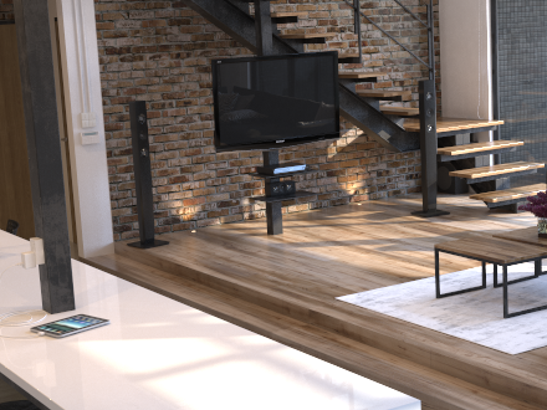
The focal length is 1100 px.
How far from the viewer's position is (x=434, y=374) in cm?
580

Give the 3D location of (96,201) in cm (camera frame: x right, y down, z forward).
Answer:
(-149, -3, 933)

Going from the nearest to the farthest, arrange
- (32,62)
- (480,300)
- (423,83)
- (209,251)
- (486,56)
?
(32,62) < (480,300) < (209,251) < (423,83) < (486,56)

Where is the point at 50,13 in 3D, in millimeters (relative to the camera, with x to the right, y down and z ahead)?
(-2083, -1794, 10360)

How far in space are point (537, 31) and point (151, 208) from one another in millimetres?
3867

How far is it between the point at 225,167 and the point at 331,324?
11.5 ft

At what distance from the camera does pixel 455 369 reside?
5721mm

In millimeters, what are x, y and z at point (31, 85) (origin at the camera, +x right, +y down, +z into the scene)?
(-903, -448, 4145)

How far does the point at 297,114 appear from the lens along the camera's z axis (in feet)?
30.1

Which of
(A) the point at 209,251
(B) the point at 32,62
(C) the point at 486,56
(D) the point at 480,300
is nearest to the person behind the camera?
(B) the point at 32,62

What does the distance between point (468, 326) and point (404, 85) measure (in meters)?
5.00

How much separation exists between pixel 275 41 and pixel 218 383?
650 cm

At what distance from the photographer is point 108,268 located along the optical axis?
8.90m

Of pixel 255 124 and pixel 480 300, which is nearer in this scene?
pixel 480 300

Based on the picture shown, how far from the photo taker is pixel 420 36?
9.73 metres

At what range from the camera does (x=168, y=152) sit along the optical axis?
31.6 ft

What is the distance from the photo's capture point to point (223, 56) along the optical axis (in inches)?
386

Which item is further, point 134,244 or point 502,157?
point 502,157

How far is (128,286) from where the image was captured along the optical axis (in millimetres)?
4681

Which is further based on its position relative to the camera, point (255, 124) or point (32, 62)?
point (255, 124)

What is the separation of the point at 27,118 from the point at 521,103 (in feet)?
22.8

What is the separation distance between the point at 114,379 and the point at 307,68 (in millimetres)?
6007

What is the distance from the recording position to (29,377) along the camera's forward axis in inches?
138
